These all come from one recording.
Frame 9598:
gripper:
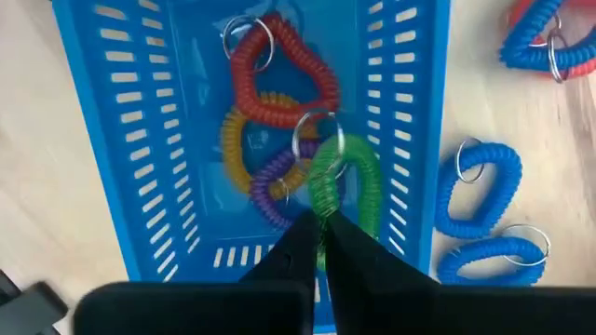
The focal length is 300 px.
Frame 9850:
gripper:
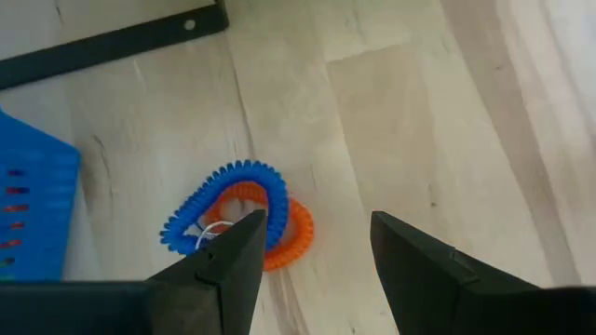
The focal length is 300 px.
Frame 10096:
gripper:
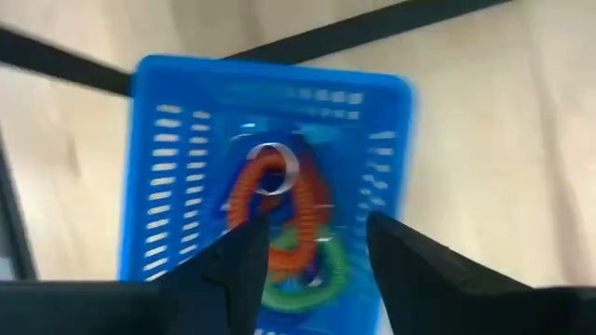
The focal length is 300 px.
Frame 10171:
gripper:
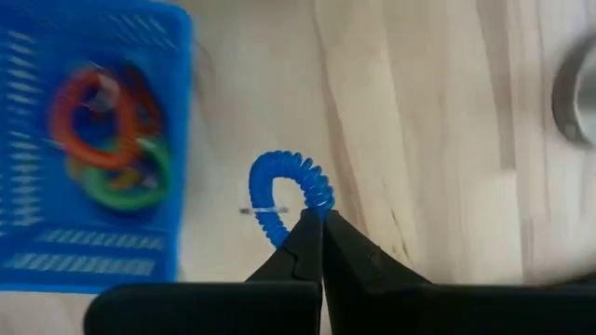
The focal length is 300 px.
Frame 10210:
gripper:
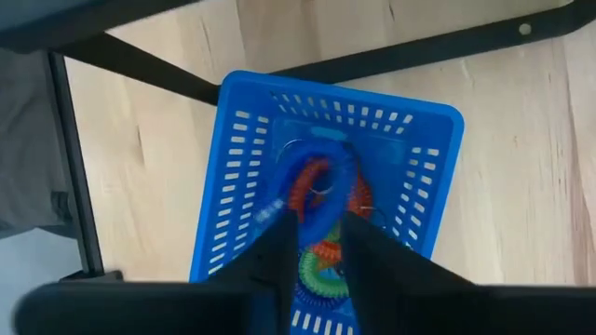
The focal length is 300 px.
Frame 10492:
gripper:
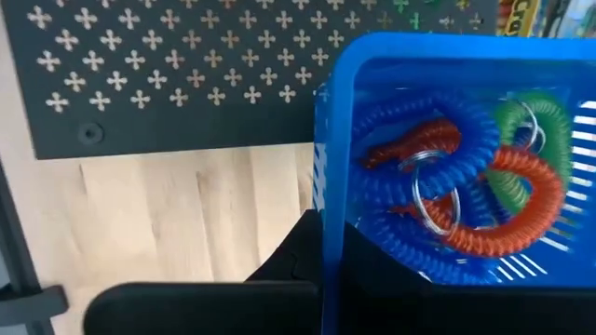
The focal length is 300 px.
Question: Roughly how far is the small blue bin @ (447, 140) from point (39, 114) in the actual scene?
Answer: 16.8 cm

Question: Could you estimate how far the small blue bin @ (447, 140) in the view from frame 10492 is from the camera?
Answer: 12.0 cm

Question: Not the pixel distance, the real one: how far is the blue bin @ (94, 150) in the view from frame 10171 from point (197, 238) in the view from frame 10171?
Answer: 9.1 cm

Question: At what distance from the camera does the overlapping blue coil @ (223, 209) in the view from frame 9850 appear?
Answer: 15.2 cm

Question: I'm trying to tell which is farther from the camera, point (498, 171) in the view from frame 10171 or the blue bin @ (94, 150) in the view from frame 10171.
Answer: point (498, 171) in the view from frame 10171

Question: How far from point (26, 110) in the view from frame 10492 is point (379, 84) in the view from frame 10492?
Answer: 14.5 cm

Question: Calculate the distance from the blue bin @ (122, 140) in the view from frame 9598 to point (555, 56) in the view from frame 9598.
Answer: 18.1 cm

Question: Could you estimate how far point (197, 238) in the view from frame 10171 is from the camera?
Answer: 22.3 cm

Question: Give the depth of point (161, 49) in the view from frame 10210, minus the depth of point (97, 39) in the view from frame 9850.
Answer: 5.7 cm

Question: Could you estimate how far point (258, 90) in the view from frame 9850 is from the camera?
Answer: 15.7 cm

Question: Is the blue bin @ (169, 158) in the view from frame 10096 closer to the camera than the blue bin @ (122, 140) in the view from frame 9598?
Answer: no

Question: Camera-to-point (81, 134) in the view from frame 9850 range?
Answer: 15.9 cm

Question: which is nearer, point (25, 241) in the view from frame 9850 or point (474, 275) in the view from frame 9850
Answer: point (474, 275) in the view from frame 9850

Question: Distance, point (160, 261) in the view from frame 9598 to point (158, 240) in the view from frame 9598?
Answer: 0.9 cm

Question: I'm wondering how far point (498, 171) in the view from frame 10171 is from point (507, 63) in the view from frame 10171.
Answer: 8.4 cm

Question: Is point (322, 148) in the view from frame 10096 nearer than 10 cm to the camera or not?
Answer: no

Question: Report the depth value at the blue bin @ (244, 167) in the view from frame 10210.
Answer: 18.2 cm

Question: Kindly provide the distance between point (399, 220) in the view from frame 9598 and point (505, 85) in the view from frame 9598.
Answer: 9.3 cm

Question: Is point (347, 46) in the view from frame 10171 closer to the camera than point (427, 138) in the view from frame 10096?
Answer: no

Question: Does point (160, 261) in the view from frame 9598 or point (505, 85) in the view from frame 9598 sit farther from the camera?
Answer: point (505, 85) in the view from frame 9598

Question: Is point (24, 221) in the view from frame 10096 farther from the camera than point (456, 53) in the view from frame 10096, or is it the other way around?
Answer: point (24, 221) in the view from frame 10096

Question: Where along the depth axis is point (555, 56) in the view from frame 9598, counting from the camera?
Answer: 13.0 cm

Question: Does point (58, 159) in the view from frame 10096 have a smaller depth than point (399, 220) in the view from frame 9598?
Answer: no

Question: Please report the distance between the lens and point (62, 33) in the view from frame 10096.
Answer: 19.6 cm

